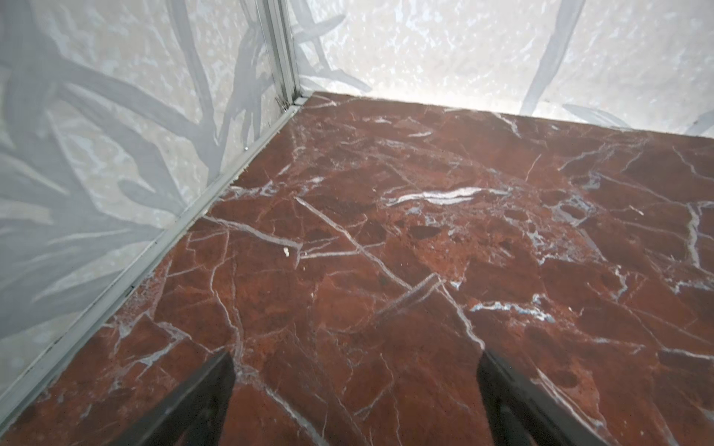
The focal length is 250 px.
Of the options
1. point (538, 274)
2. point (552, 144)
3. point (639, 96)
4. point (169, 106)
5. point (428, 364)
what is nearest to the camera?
point (428, 364)

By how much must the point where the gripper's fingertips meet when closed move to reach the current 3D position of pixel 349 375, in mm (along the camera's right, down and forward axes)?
(-3, 37, 60)

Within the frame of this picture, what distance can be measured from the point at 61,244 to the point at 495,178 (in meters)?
0.405

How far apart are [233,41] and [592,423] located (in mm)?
486

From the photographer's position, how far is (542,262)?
20.1 cm

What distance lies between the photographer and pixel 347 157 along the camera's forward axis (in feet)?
0.974

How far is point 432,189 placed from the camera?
10.17 inches

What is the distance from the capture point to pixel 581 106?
35.5cm

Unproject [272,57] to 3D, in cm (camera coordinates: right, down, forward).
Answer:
(-13.4, -24.7, 40.3)

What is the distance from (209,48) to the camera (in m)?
0.306

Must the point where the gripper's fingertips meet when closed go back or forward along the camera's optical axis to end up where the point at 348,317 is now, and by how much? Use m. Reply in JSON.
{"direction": "forward", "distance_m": 0.082}

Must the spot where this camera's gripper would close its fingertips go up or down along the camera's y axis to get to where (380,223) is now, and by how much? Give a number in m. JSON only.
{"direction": "up", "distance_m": 0.049}

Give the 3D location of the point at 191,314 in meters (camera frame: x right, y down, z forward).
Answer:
(-0.118, 0.062, 0.180)

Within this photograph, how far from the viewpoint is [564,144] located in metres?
0.303

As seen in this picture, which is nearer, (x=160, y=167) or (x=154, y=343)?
(x=154, y=343)

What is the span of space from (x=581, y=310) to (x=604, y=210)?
119 millimetres

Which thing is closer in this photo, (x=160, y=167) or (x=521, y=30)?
(x=160, y=167)

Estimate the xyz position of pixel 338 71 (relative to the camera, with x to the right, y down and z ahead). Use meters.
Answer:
(-0.028, -0.236, 0.421)

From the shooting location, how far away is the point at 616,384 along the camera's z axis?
148 millimetres

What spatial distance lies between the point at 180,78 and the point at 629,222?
18.55 inches

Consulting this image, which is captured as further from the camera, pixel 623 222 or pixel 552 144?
pixel 552 144

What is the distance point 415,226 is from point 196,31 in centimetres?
32.1

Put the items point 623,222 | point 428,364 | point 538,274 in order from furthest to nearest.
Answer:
point 623,222
point 538,274
point 428,364

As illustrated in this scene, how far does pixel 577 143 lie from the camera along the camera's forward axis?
0.997 feet

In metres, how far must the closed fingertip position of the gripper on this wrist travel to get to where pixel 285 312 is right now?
0.099

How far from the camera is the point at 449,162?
28.6 cm

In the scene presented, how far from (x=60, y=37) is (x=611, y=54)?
1.832 feet
